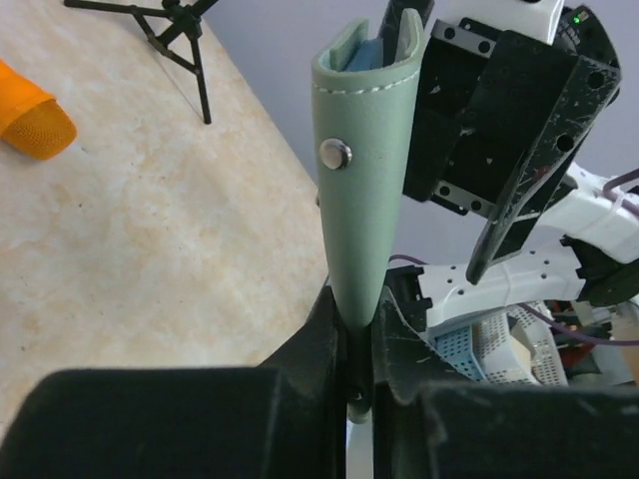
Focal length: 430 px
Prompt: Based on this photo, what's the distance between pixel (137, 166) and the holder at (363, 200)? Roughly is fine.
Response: 42 centimeters

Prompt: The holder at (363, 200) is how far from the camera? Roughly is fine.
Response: 9 centimeters

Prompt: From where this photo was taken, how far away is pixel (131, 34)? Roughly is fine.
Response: 54 centimeters

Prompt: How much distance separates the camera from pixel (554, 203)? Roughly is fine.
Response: 36 centimeters

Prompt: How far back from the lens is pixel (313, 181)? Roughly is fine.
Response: 79 centimeters

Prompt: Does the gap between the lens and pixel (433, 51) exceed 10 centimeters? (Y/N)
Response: Y

